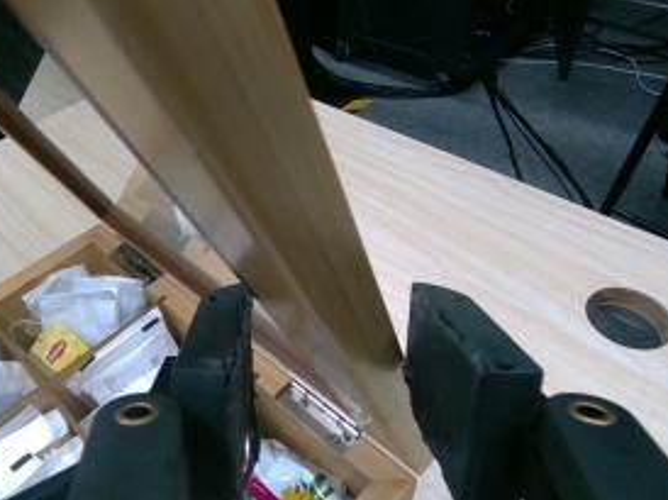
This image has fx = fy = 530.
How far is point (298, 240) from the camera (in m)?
0.07
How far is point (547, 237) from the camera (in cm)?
38.1
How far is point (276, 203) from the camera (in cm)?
6.3
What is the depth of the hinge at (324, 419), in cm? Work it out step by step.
True span ≈ 3.5 cm
Edges: (289, 391), (353, 443)
Apparent span = √((353 - 289)² + (443 - 391)²) = 82 px
Depth = focal length · true span / apparent span = 530 · 3.5 / 82 = 22.6 cm
